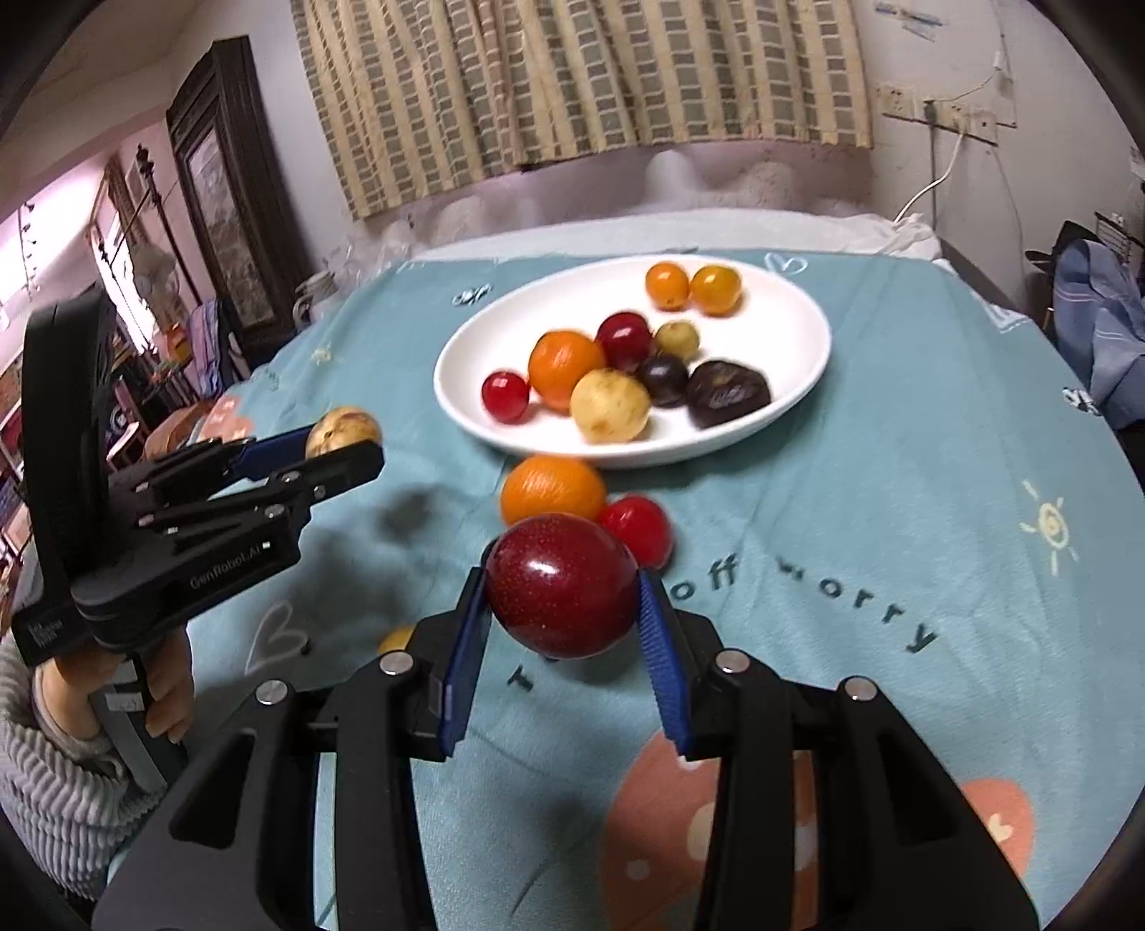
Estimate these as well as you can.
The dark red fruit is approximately 4.0cm in width.
